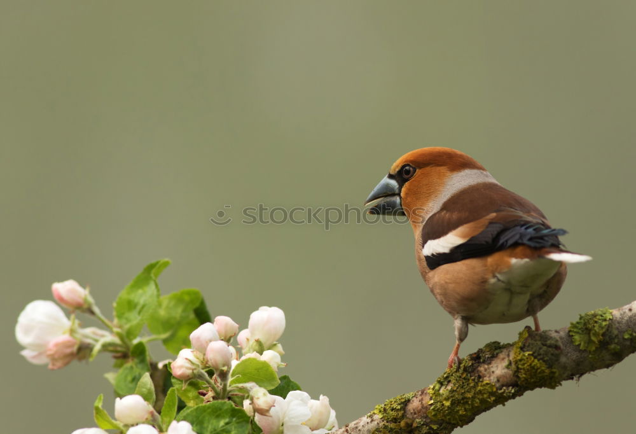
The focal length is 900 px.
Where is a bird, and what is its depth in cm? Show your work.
Position in the image: (474, 238)
Endpoints: (397, 160), (540, 328)
Span in the image = sqrt((540 - 397)^2 + (328 - 160)^2) = 221 px
Actual span ≈ 9.7 cm
Depth = focal length * actual span / span in the image = 900 * 9.7 / 221 = 39.5 cm
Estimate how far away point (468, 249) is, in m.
0.388
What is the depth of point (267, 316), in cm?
32.7
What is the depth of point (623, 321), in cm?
32.3
